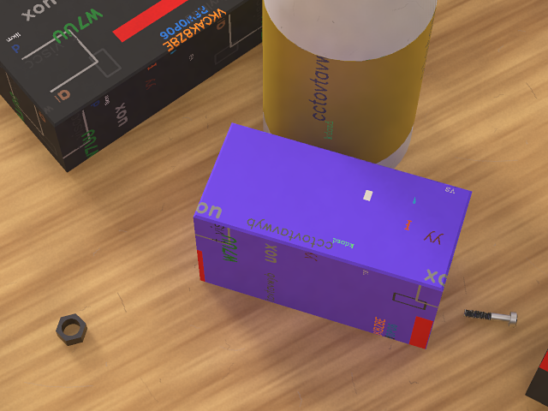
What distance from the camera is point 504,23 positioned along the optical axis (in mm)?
531

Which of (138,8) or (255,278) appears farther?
(138,8)

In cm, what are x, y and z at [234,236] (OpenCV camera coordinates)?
(-1.3, 1.1, 43.2)

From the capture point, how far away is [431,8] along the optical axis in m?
0.418

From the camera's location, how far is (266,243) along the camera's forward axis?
0.429 meters

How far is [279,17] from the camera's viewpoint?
1.364 feet

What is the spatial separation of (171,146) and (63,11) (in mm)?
66

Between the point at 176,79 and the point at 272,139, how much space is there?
7.3 centimetres

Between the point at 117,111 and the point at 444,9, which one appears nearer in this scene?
the point at 117,111

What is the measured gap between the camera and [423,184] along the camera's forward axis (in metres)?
0.435

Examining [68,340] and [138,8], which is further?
[138,8]

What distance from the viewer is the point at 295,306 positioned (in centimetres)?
46.6

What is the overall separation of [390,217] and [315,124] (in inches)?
1.91

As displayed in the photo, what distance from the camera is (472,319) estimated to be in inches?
18.42

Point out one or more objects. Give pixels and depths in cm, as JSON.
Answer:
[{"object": "box", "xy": [328, 234], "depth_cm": 42.6}]

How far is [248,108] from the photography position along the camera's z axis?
0.511 m

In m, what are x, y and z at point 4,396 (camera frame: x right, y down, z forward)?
(-0.095, 0.068, 0.453)

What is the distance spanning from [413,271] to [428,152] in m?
0.093
